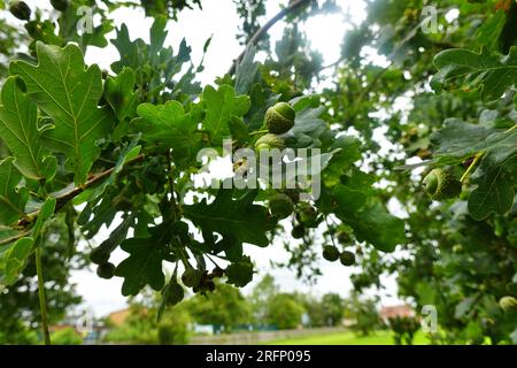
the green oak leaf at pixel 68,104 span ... 8.3 centimetres
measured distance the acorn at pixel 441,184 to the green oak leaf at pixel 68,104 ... 22.6 centimetres
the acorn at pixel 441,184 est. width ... 1.8 centimetres
